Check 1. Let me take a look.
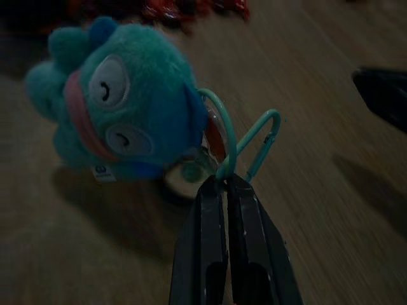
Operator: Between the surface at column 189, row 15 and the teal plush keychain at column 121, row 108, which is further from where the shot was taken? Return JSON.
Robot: {"estimate": "surface at column 189, row 15"}
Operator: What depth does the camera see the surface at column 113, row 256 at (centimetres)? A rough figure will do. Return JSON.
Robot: {"estimate_cm": 15}
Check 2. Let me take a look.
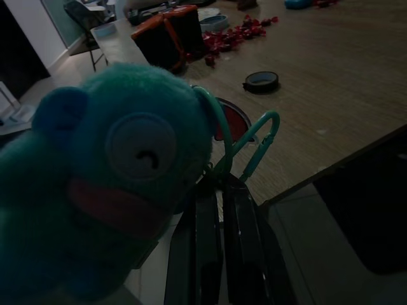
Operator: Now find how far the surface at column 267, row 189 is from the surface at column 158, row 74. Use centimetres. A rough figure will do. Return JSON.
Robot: {"estimate_cm": 16}
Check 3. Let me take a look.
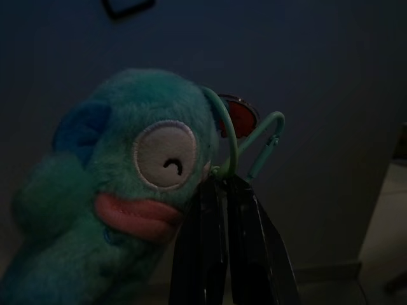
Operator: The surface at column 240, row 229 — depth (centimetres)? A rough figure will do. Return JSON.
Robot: {"estimate_cm": 8}
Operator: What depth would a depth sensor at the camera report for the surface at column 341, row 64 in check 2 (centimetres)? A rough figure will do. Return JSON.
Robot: {"estimate_cm": 37}
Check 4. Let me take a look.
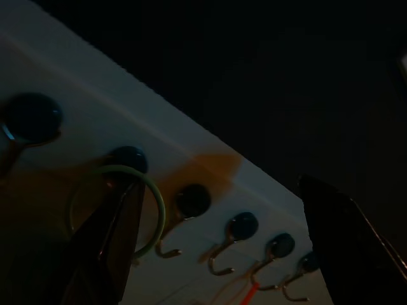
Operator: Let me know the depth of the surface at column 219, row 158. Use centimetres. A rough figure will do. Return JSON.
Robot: {"estimate_cm": 14}
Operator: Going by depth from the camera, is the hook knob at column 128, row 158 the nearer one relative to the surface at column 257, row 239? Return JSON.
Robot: {"estimate": true}
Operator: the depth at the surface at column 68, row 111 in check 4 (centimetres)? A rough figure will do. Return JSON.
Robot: {"estimate_cm": 11}
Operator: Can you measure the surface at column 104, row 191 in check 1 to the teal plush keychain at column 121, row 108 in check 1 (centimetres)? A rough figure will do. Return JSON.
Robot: {"estimate_cm": 8}
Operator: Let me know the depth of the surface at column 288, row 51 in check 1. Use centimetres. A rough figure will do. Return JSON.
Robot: {"estimate_cm": 30}
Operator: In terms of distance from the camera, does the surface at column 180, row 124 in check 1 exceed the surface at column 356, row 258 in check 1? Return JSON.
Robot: {"estimate": false}
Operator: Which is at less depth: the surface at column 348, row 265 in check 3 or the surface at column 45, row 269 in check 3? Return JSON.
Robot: {"estimate": "surface at column 45, row 269 in check 3"}
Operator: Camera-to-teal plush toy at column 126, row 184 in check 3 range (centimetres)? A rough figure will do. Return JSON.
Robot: {"estimate_cm": 9}
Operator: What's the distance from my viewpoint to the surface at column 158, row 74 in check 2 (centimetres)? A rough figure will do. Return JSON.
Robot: {"estimate_cm": 9}
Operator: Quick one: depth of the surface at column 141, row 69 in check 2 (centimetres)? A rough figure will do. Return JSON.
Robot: {"estimate_cm": 9}
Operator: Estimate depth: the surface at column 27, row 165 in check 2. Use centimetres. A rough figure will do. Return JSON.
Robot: {"estimate_cm": 8}
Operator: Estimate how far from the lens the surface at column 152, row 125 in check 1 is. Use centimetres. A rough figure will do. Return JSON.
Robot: {"estimate_cm": 11}
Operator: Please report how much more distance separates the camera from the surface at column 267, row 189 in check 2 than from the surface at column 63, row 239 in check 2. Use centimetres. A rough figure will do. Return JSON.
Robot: {"estimate_cm": 14}
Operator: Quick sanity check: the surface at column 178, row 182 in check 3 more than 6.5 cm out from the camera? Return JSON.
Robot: {"estimate": true}
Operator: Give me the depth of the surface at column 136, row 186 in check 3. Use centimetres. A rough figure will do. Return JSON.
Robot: {"estimate_cm": 9}
